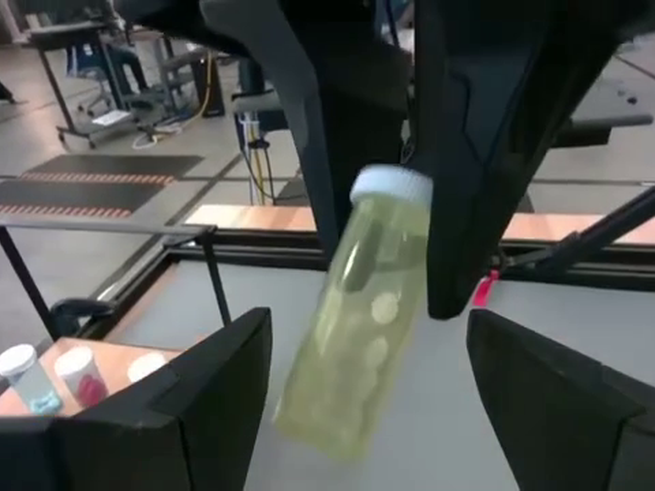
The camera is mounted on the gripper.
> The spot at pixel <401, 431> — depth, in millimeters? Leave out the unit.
375
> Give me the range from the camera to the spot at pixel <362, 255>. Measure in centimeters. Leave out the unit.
10.0
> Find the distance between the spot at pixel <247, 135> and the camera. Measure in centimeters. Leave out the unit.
94.5
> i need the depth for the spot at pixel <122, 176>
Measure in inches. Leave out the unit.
141.0
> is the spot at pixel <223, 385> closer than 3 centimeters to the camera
No
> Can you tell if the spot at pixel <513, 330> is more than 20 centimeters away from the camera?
No
